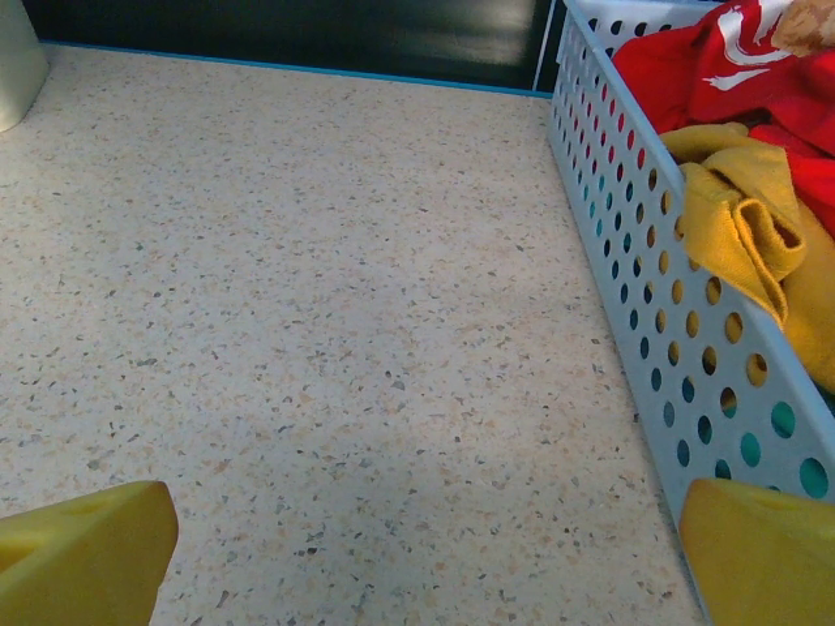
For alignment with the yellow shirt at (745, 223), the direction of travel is right.
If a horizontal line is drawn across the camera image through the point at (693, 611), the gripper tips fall above it.
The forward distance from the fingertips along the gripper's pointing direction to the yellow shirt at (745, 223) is 6.2 cm.
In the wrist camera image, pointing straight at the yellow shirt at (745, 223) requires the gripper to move up.
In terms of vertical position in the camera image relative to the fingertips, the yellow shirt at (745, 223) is further up.
